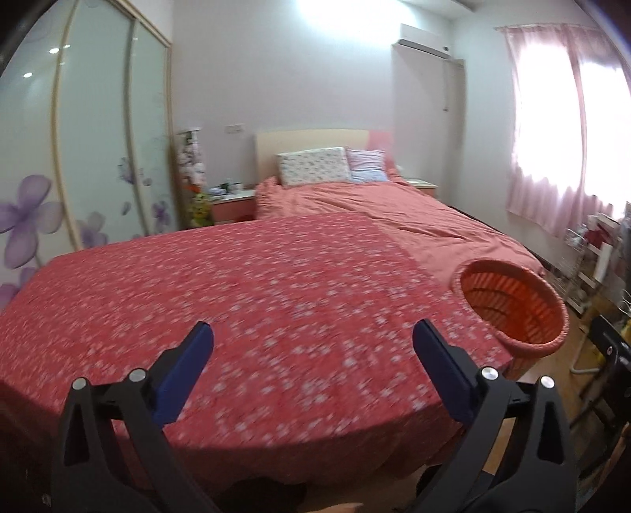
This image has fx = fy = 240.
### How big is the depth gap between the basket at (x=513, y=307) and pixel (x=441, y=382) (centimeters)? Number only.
34.0

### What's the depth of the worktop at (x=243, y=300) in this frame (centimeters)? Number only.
34.1

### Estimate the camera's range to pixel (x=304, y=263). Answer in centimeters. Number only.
43.6

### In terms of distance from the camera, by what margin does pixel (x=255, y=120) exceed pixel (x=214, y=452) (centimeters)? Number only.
189.3

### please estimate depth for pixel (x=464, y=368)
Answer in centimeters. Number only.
7.0

